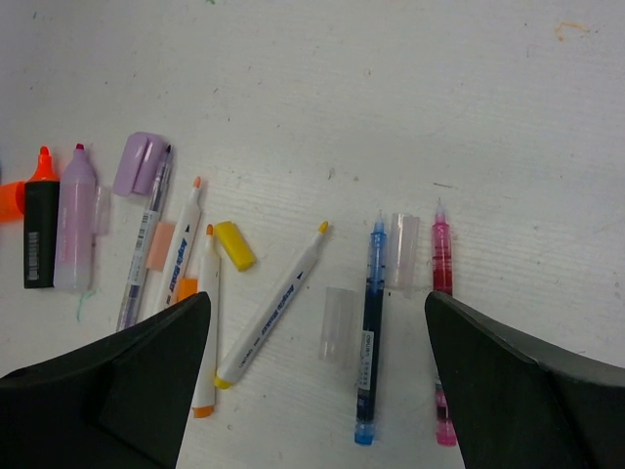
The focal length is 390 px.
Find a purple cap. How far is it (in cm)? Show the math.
Location: (144, 149)
Edge pixels: (129, 193), (149, 133)
Size in pixels = √((149 - 129)² + (193 - 133)²) = 63 px
True size ≈ 4.1 cm
Depth = focal length × true size / size in pixels = 390 × 4.1 / 63 = 25.4 cm
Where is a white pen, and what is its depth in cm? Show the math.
Location: (248, 344)
Edge pixels: (219, 387), (328, 224)
Size in pixels = √((328 - 219)² + (387 - 224)²) = 196 px
True size ≈ 11.2 cm
Depth = focal length × true size / size in pixels = 390 × 11.2 / 196 = 22.3 cm
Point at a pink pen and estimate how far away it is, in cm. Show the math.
Location: (76, 195)
Edge pixels: (71, 290), (80, 144)
Size in pixels = √((80 - 71)² + (290 - 144)²) = 146 px
True size ≈ 10.2 cm
Depth = focal length × true size / size in pixels = 390 × 10.2 / 146 = 27.2 cm
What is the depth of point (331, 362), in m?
0.209
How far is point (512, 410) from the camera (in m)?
0.083
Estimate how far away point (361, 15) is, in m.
0.237
